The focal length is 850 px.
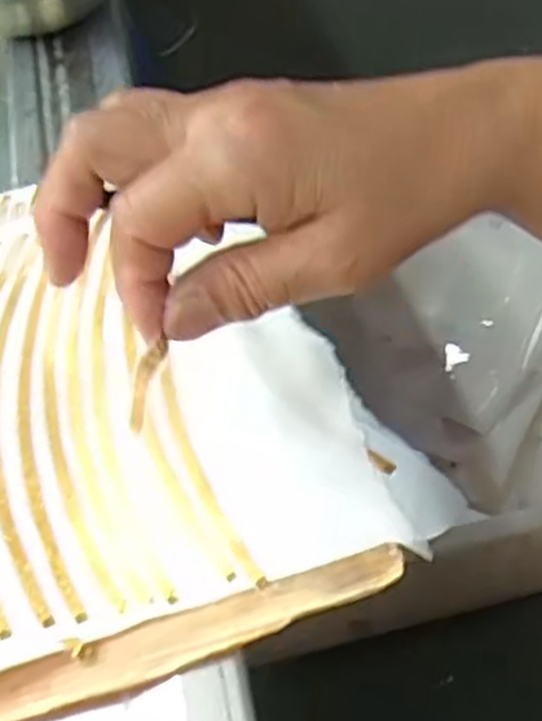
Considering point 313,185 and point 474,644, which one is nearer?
point 313,185

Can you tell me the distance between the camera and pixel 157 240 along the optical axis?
242 millimetres

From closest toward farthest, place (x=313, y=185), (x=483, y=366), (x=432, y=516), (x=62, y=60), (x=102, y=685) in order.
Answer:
(x=313, y=185) → (x=102, y=685) → (x=432, y=516) → (x=62, y=60) → (x=483, y=366)

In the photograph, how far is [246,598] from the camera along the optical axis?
0.298m

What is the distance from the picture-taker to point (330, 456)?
331 millimetres

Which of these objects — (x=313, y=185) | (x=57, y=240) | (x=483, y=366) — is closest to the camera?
(x=313, y=185)

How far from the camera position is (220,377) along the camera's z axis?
373mm

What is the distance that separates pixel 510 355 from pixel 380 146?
0.712m

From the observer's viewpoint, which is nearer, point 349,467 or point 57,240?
point 57,240

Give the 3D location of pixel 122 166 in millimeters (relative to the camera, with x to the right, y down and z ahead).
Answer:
(-44, -57, 254)

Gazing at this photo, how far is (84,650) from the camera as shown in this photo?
0.961 feet

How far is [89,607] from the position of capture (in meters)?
0.301

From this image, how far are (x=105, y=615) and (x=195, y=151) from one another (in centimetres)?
16.7

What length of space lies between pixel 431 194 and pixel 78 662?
0.197 metres

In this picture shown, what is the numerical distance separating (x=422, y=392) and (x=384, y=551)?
0.661m

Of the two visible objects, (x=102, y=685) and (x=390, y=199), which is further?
(x=102, y=685)

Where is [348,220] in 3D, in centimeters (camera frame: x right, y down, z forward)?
(2.1, -3.9, 24.0)

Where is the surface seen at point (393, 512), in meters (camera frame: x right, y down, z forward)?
(0.046, 0.057, 0.313)

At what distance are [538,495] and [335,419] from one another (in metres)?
0.616

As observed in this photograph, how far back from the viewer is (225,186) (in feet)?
0.763

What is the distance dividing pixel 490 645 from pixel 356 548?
74.0cm

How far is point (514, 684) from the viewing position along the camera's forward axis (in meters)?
0.931

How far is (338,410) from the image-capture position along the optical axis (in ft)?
1.133
